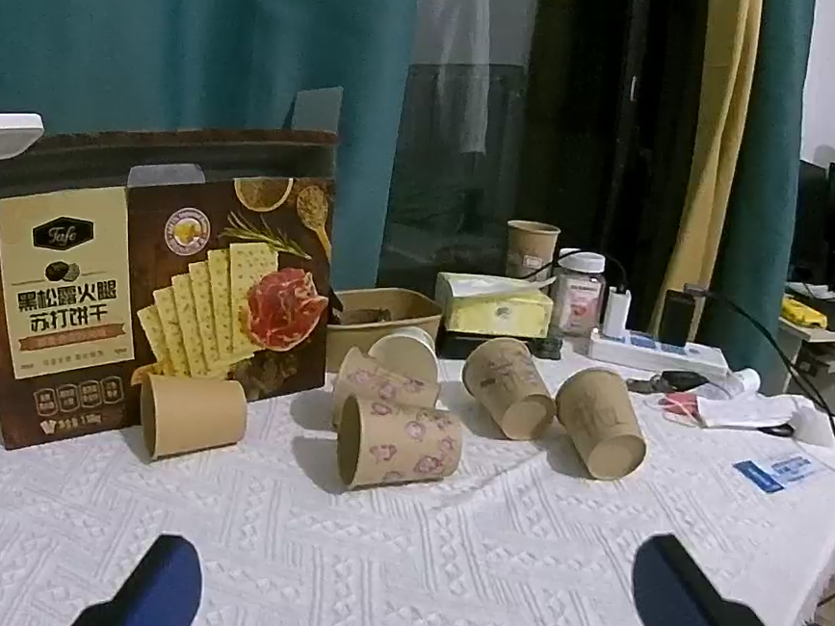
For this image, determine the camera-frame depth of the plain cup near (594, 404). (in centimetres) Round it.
It's roughly 50cm from the lens.
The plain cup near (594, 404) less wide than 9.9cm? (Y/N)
Y.
